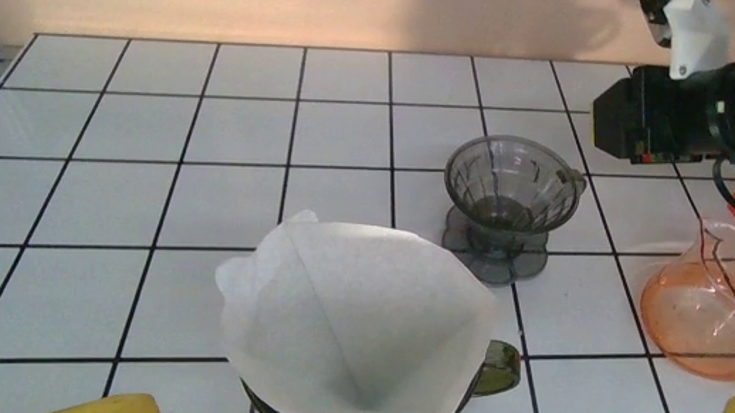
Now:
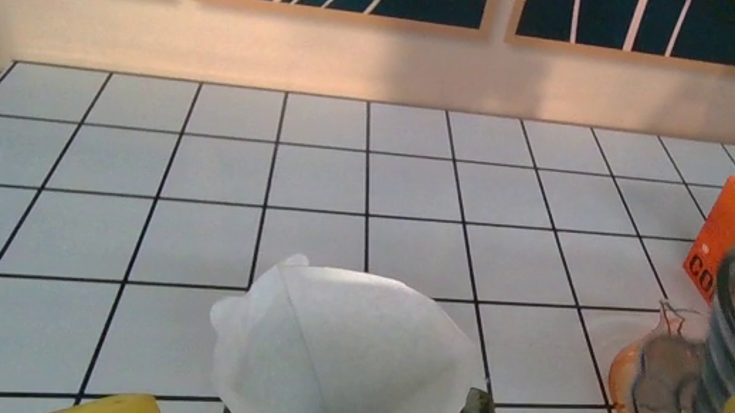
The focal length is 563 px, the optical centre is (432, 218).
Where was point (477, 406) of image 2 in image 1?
[502, 359]
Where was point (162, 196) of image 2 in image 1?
[185, 161]
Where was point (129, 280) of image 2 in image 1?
[158, 245]
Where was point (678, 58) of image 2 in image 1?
out of view
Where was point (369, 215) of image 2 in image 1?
[394, 169]
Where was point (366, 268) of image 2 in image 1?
[393, 224]
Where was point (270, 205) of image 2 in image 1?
[293, 164]
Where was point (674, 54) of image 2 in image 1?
out of view
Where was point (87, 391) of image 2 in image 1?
[123, 354]
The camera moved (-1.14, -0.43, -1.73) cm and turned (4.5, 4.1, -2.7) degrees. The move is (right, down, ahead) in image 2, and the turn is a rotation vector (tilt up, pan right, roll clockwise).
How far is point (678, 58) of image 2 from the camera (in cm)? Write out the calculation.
Same point in image 1: out of view, so can't triangulate
Depth by eye ≈ 70.0 cm
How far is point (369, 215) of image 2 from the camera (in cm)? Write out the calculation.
Same point in image 1: (394, 169)
Lens distortion: small
With the camera's turn undone = (394, 169) rotated by (-4.5, -4.1, 2.7) degrees = (355, 210)
Disparity in x = 355 − 369 = -14 px
Pixels from centre = 355 − 432 = -77 px
Depth = (focal length × move right − pixels from centre × move ahead) ÷ disparity = (563 × (-1.14) − (-77) × (-1.73)) ÷ (-14) = (-641.82 − 133.21) ÷ (-14) = -775.03 ÷ (-14) = 55.4 cm
